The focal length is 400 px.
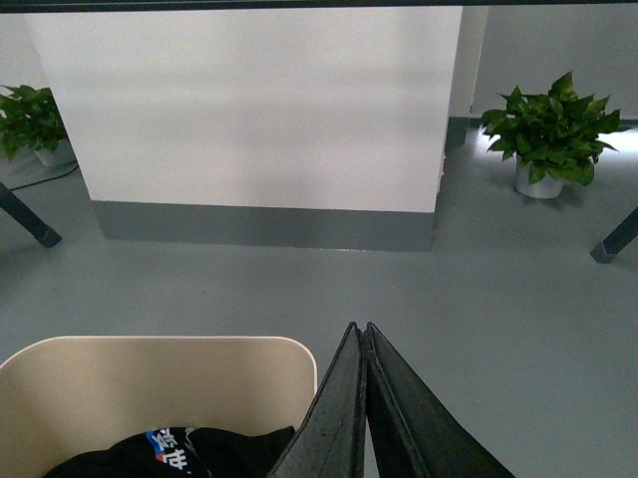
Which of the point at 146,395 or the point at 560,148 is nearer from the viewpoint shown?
the point at 146,395

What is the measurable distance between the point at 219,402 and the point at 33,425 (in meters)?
0.218

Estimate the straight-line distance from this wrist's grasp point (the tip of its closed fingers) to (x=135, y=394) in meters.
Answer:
0.526

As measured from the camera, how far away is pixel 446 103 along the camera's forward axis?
2.688 feet

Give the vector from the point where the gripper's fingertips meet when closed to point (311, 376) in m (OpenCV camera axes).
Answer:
(-0.017, 0.127, 0.344)

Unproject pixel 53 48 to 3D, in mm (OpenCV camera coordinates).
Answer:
(-565, -417, 836)

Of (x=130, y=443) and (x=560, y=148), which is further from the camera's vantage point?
(x=560, y=148)

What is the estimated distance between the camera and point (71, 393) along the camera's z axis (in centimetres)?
50.1

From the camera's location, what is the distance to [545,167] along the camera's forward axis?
3.776ft

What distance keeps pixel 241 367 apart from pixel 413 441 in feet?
1.527

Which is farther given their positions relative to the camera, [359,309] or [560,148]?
[560,148]

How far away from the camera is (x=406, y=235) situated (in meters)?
1.009

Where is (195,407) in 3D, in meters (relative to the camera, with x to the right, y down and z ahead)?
(-0.168, 0.224, 0.538)

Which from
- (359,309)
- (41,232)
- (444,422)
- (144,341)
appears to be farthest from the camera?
(41,232)

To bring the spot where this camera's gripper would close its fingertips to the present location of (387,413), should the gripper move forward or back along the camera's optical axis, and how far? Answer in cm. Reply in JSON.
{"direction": "back", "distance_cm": 2.7}

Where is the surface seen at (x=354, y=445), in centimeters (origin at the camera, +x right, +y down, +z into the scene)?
(0.5, 3.2, 6.2)

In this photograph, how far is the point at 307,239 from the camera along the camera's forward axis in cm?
104.5

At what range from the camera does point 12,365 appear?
44.0 cm

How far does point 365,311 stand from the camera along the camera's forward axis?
0.852 m

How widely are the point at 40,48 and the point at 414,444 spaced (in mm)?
1085

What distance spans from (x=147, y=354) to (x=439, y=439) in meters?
0.492

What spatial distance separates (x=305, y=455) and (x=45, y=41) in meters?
1.065

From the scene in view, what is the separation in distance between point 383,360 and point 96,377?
0.536 m

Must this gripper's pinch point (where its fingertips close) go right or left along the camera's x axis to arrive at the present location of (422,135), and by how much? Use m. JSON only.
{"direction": "right", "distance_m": 0.216}

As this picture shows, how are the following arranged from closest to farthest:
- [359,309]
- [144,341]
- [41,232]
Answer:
[144,341] < [359,309] < [41,232]

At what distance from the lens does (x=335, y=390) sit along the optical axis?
7.4cm

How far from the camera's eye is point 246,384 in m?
0.513
